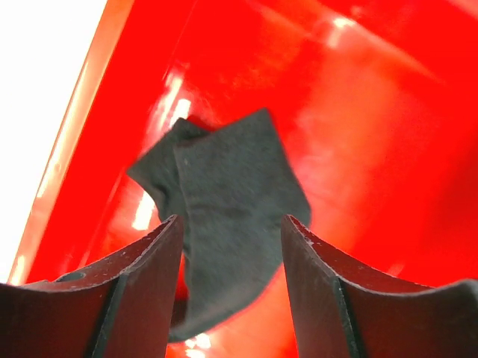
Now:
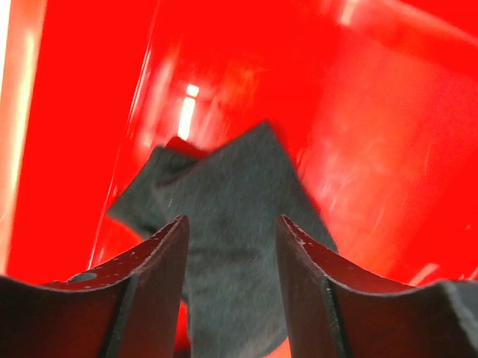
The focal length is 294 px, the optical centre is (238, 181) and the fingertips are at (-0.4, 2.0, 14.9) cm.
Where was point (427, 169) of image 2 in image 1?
[385, 159]
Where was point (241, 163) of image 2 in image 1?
[243, 139]
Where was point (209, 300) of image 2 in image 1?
[207, 247]
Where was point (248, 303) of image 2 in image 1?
[238, 253]
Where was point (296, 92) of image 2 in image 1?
[288, 89]
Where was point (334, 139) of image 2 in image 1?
[313, 128]
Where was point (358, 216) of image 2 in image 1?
[329, 192]
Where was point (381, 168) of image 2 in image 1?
[349, 155]
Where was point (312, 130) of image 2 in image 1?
[297, 119]
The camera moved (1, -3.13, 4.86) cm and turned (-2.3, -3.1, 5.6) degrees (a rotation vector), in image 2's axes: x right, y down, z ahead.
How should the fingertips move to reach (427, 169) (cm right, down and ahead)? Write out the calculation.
Same point in image 1: (385, 159)
Lens distortion: small
With the camera's turn undone = (385, 159) rotated by (2.3, 3.1, -5.6) degrees = (403, 131)
Shift in y = 131 - 169 = -38 px
Pixels from centre = 131 - 181 = -50 px
Depth = (focal length * move down - pixels from centre * move ahead) / shift = (294 * (-3.13) - (-50) * 4.86) / (-38) = (-920.22 - (-243)) / (-38) = -677.22 / (-38) = 17.8 cm
Right of the camera ~ 11.6 cm
Down from the camera ~ -0.7 cm
From the fingertips = (right, down, depth) - fingertips = (11.6, -0.7, 17.8) - (-0.4, 2.0, 14.9) = (12.0, -2.7, 2.9) cm
Between the fingers? no
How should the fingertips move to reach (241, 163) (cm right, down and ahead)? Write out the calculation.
Same point in image 1: (243, 139)
Lens distortion: small
With the camera's turn undone = (243, 139) rotated by (2.3, 3.1, -5.6) degrees = (254, 126)
Shift in y = 126 - 163 = -37 px
Pixels from centre = 126 - 181 = -55 px
Depth = (focal length * move down - pixels from centre * move ahead) / shift = (294 * (-3.13) - (-55) * 4.86) / (-37) = (-920.22 - (-267.3)) / (-37) = -652.92 / (-37) = 17.6 cm
Right of the camera = (x - centre x) * depth / focal length = (241 - 238) * 17.6 / 294 = 0.2 cm
Down from the camera = (y - centre y) * depth / focal length = (163 - 181) * 17.6 / 294 = -1.1 cm
From the fingertips = (right, down, depth) - fingertips = (0.2, -1.1, 17.6) - (-0.4, 2.0, 14.9) = (0.6, -3.1, 2.7) cm
Between the fingers? no
